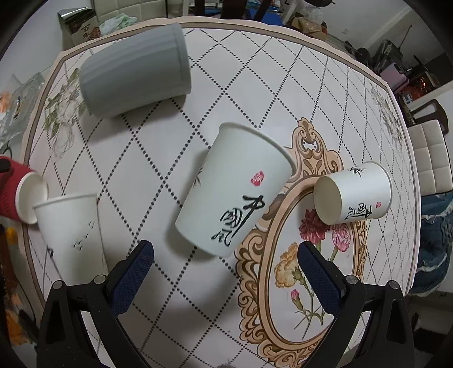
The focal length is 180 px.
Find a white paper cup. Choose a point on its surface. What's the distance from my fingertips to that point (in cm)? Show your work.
Where the fingertips would meet: pixel (226, 240), depth ≈ 12.9 cm
White paper cup: pixel (246, 169), depth ≈ 11.2 cm
Forward = object depth - fingertip depth = 11.2 - 12.9 = -1.7 cm
Right of the fingertips ≈ 1.2 cm
Down from the fingertips ≈ -5.1 cm
Distance = √(forward² + right² + down²) = √((-1.7)² + 1.2² + (-5.1)²) = 5.5 cm
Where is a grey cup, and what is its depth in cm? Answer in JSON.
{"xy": [145, 68], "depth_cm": 10.6}
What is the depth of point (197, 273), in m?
0.162
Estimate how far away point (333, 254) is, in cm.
18.9
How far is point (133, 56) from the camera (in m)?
0.096
